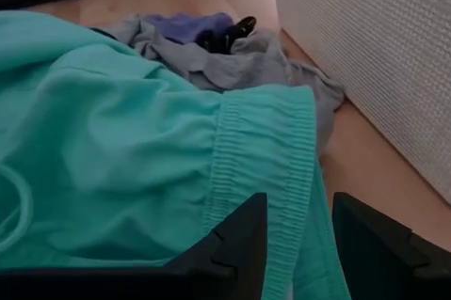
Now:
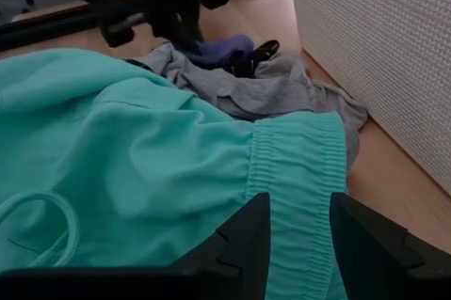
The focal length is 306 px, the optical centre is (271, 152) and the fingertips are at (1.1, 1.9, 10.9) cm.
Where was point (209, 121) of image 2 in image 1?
[174, 91]
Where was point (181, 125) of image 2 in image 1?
[144, 94]
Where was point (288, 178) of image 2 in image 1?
[255, 149]
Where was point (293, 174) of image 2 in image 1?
[260, 146]
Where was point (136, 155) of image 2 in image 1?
[94, 125]
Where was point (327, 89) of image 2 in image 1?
[304, 69]
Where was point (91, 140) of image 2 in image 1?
[46, 109]
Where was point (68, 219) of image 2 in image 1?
[20, 194]
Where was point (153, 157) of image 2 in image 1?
[113, 127]
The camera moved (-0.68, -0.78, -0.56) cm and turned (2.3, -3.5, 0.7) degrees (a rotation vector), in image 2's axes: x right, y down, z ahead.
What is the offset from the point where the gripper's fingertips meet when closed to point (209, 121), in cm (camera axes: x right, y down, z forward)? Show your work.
Same point in image 1: (174, 91)
Lens distortion: small
With the camera's turn undone = (174, 91) rotated by (-2.3, 3.5, -0.7) degrees = (194, 106)
Parallax in x = 194 - 209 = -15 px
Pixels from centre = 194 - 271 = -77 px
Depth = (focal length × move right - pixels from centre × move ahead) / parallax = (306 × (-0.68) - (-77) × (-0.56)) / (-15) = (-208.08 - 43.12) / (-15) = -251.2 / (-15) = 16.7 cm
Right of the camera = (x - centre x) × depth / focal length = (209 - 271) × 16.7 / 306 = -3.4 cm
Down from the camera = (y - centre y) × depth / focal length = (121 - 152) × 16.7 / 306 = -1.7 cm
From the fingertips = (right, down, depth) - fingertips = (-3.4, -1.7, 16.7) - (1.1, 1.9, 10.9) = (-4.5, -3.6, 5.8) cm
Would the fingertips close on that exact spot? no
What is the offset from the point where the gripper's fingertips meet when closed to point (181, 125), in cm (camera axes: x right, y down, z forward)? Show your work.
Same point in image 1: (144, 94)
Lens distortion: small
With the camera's turn undone = (144, 94) rotated by (-2.3, 3.5, -0.7) degrees = (166, 109)
Parallax in y = 109 - 125 = -16 px
Pixels from centre = 109 - 152 = -43 px
Depth = (focal length × move down - pixels from centre × move ahead) / parallax = (306 × (-0.78) - (-43) × (-0.56)) / (-16) = (-238.68 - 24.08) / (-16) = -262.76 / (-16) = 16.4 cm
Right of the camera = (x - centre x) × depth / focal length = (181 - 271) × 16.4 / 306 = -4.8 cm
Down from the camera = (y - centre y) × depth / focal length = (125 - 152) × 16.4 / 306 = -1.4 cm
From the fingertips = (right, down, depth) - fingertips = (-4.8, -1.4, 16.4) - (1.1, 1.9, 10.9) = (-5.9, -3.3, 5.5) cm
Would the fingertips close on that exact spot? no
